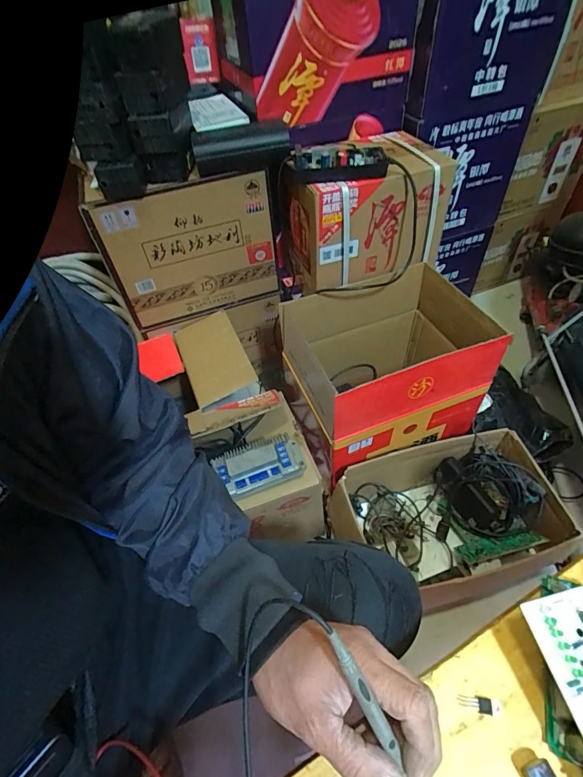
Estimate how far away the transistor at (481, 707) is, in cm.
29.8
